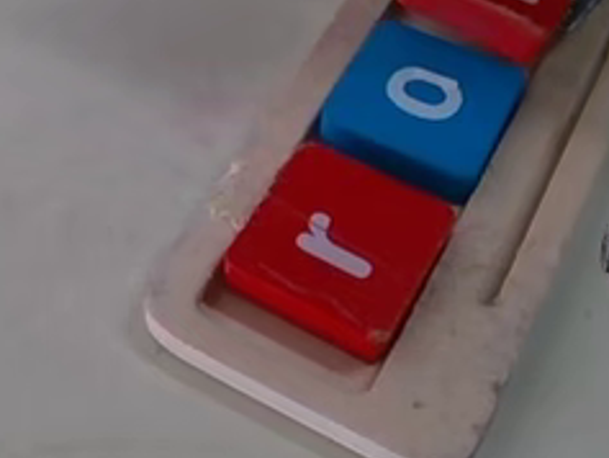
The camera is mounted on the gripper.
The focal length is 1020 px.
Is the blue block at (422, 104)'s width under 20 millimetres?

No

